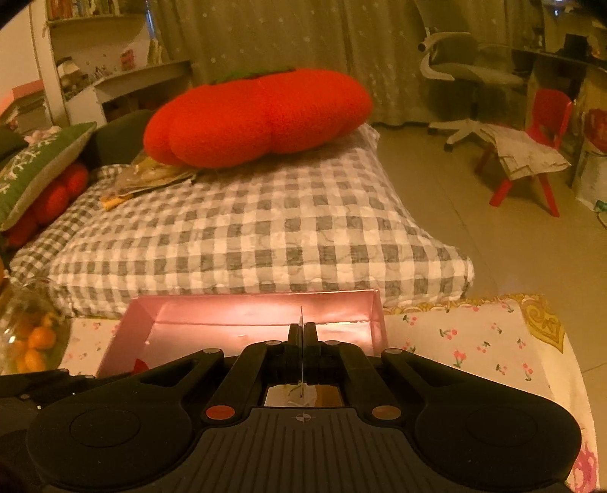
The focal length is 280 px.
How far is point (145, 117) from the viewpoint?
0.65 m

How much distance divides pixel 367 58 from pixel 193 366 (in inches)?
73.86

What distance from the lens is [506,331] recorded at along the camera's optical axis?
0.740ft

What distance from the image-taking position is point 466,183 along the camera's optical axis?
1064 mm

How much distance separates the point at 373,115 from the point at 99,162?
161.7 centimetres

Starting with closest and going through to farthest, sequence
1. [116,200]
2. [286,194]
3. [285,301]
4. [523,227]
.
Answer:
1. [285,301]
2. [286,194]
3. [116,200]
4. [523,227]

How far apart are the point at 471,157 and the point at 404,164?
0.42m

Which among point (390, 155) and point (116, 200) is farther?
point (390, 155)

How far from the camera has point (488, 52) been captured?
116.4 cm

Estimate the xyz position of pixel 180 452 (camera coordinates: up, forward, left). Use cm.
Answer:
(-3.6, 4.1, 2.4)

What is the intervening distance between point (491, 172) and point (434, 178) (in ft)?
1.14

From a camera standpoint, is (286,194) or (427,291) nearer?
(427,291)

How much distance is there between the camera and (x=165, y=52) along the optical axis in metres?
1.44

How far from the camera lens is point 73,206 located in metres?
0.52

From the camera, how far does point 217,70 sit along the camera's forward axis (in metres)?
1.51

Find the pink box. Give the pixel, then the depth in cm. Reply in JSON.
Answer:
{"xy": [243, 315], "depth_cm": 27.1}

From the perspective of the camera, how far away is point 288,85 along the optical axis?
1.049ft

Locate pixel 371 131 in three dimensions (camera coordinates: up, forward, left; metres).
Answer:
(0.316, 0.626, -0.163)
